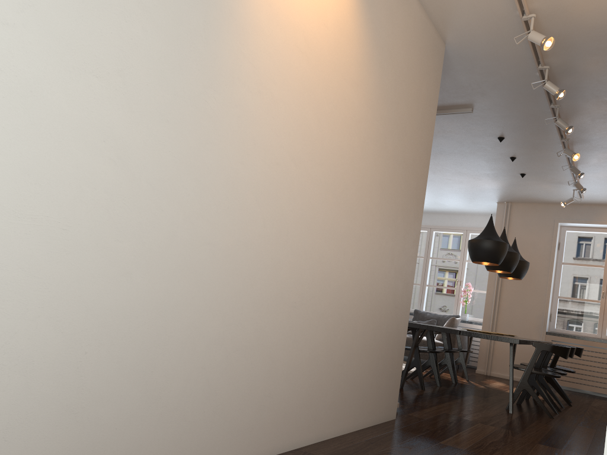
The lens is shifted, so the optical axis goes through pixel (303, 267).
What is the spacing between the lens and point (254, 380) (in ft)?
7.49

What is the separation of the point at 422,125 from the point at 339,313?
1.62 m

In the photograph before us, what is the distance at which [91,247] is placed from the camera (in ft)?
5.06

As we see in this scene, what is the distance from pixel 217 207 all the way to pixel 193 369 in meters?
0.62

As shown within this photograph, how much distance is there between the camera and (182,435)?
1934mm

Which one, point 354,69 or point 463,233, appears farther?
point 463,233

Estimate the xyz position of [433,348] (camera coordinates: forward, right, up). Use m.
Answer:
(6.11, 1.52, -0.95)

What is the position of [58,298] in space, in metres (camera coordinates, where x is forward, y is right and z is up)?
(1.47, -0.69, -0.09)

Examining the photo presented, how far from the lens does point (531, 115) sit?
498 centimetres

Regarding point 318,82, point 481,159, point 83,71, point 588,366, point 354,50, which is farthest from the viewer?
point 588,366

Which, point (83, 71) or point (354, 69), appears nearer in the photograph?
point (83, 71)

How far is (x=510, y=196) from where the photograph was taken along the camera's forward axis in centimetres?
806

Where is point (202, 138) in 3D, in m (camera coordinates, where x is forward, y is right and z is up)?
(1.88, -0.36, 0.46)

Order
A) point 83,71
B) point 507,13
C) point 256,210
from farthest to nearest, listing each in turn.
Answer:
point 507,13, point 256,210, point 83,71

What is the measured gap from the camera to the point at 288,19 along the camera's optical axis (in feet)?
7.39

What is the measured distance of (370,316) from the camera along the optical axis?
323 centimetres

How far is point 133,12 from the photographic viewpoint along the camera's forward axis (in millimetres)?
1591

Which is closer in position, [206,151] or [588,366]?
[206,151]

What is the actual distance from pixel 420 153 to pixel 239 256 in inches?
81.2

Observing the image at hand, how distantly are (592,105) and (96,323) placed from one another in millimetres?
4609

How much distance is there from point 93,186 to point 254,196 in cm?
76

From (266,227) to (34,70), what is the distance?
110 centimetres

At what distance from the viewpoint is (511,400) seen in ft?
15.8
